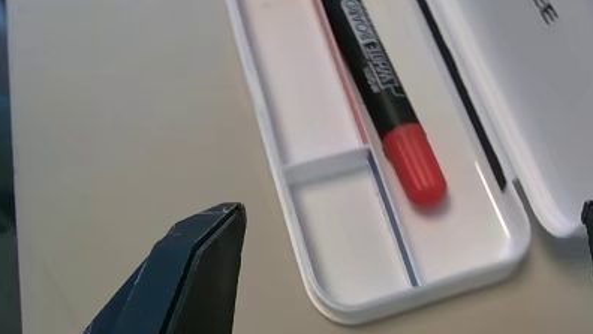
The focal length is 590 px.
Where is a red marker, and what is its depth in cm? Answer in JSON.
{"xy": [403, 138], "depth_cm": 23.4}
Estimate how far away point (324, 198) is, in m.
0.233
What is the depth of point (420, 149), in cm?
23.2
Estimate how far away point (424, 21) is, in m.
0.274
